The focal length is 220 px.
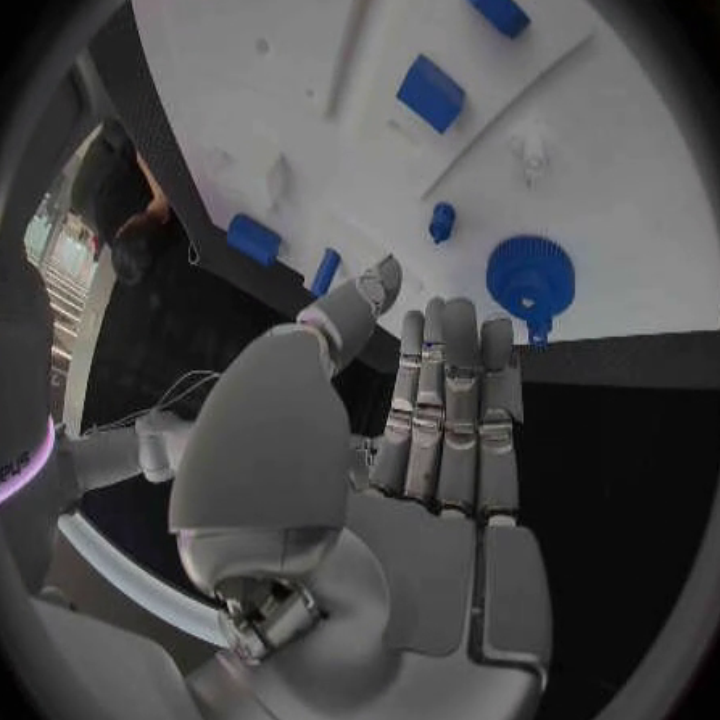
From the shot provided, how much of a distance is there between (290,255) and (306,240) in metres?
0.06

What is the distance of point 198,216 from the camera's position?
0.26 meters

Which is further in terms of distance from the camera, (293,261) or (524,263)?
(293,261)

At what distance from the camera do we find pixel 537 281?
9.9 cm

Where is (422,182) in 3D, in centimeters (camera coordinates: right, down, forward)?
(3.5, -7.9, 10.4)

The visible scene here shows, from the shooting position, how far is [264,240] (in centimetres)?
21.8

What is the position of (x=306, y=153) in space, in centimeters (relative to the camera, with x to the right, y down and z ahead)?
(-3.5, -11.0, 11.8)

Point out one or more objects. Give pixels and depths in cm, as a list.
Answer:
- blue gear (530, 279): 10.1 cm

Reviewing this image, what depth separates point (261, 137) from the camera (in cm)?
11.2

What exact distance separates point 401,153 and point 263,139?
3.82 inches

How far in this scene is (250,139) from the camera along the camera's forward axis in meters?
0.11

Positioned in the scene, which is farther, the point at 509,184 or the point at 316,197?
the point at 316,197

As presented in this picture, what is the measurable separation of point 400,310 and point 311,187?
6.02 inches

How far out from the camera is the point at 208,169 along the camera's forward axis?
0.437ft

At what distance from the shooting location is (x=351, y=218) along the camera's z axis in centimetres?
15.9

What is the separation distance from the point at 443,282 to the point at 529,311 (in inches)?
3.04

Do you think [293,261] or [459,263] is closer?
[459,263]

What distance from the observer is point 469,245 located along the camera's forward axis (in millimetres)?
130
